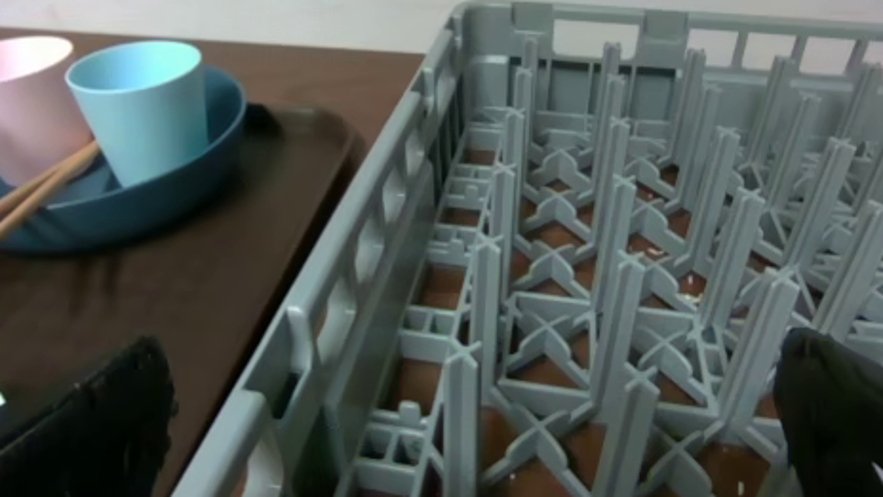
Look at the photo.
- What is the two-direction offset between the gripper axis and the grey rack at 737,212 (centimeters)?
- 12.7 cm to the right, 6.8 cm down.
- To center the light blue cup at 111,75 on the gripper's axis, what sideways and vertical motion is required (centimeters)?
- 22.0 cm to the left, 4.0 cm down.
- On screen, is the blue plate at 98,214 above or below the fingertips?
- Above.
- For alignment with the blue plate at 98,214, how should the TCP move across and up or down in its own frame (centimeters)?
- 19.9 cm to the left, 9.5 cm down.
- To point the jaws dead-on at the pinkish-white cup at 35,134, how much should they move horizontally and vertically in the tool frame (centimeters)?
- 26.3 cm to the left, 7.0 cm down.
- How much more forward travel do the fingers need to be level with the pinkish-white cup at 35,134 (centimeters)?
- 27.7 cm.
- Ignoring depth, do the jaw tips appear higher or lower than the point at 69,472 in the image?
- Higher.
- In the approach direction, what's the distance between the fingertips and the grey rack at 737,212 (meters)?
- 0.177 m.
